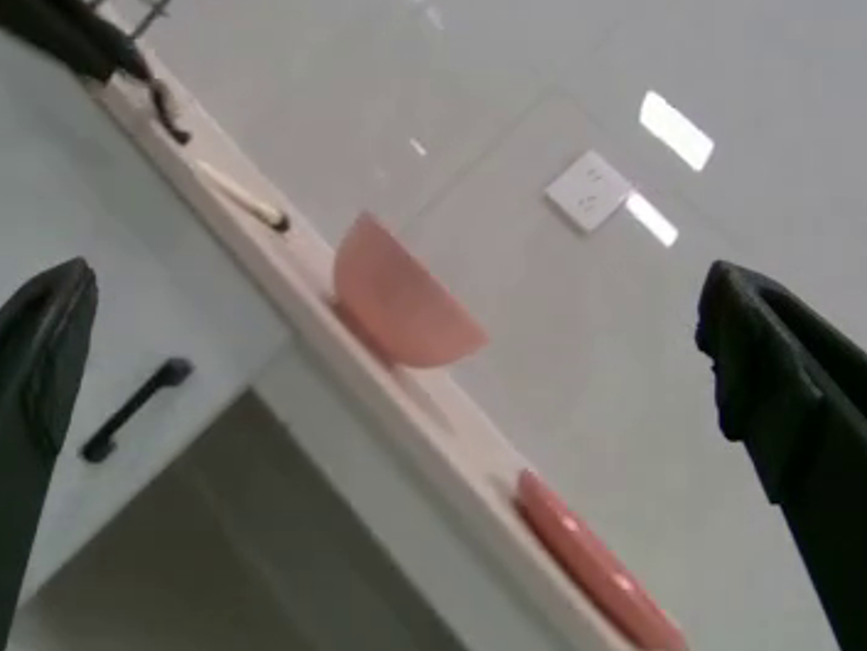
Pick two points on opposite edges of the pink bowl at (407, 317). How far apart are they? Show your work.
Real size ≈ 12.5 cm
Edge pixels: (340, 250), (451, 361)
Size in pixels = √((451 − 340)² + (361 − 250)²) = 157 px
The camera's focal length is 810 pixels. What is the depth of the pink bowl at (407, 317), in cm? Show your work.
Depth = focal length × real size / size in pixels = 810 × 12.5 / 157 = 64.5 cm
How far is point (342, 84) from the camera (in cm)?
127.0
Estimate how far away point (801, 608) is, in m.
0.96
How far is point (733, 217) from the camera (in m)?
1.05
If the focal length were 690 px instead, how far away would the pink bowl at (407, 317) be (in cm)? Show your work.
Depth = focal length × real size / size in pixels = 690 × 12.5 / 157 = 54.9 cm
